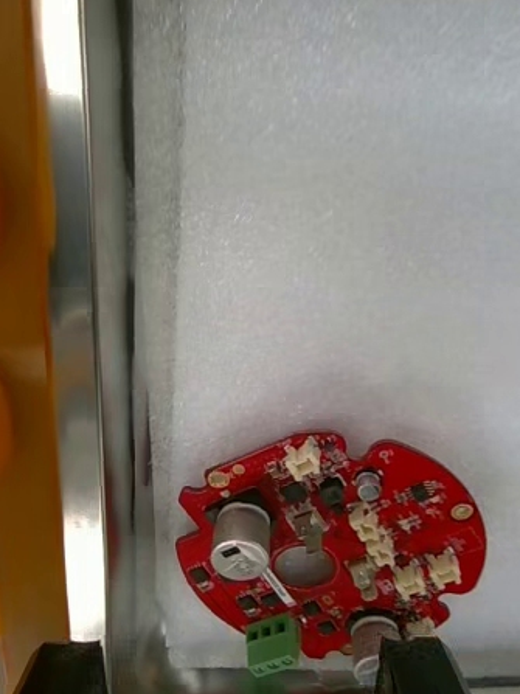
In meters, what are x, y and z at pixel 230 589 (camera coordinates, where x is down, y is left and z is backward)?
(0.076, 0.009, -0.189)

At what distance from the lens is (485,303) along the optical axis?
0.552 feet

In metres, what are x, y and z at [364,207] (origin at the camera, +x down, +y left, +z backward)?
(-0.035, -0.026, -0.157)

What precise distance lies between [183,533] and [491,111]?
0.471 ft

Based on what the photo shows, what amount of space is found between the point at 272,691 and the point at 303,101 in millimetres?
186

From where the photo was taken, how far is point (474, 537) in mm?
175

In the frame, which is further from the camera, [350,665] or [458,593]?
[350,665]

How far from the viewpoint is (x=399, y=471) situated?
165 millimetres

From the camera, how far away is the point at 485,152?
0.155 metres

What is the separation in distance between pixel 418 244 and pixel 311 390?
0.049 m

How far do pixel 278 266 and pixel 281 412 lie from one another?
1.65 inches

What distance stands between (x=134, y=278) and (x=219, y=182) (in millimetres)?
32

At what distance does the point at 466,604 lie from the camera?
20.3cm

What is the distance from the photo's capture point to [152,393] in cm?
16.8

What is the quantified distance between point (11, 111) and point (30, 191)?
1.9 cm

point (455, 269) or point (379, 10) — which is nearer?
point (379, 10)

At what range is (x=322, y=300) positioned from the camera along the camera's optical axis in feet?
0.538

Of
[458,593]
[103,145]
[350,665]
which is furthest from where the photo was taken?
[350,665]

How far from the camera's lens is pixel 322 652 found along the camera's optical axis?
20.0 centimetres

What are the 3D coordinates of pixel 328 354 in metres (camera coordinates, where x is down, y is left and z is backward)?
(0.002, -0.019, -0.169)

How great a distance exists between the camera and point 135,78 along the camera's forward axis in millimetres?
141

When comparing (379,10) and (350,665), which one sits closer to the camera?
(379,10)

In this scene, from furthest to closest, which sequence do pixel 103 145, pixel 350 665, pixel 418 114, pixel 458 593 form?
pixel 350 665 > pixel 458 593 > pixel 418 114 > pixel 103 145
